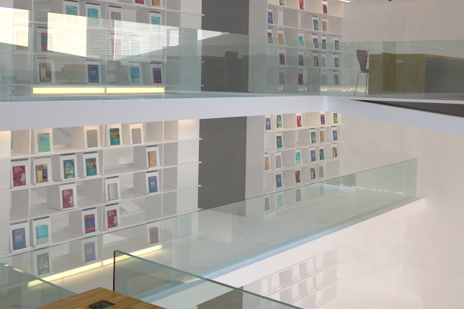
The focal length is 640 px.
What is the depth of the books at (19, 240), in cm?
665.7
